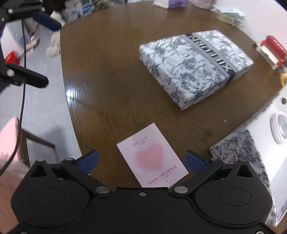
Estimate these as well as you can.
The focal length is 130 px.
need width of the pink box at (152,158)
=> My estimate is 0.071 m.
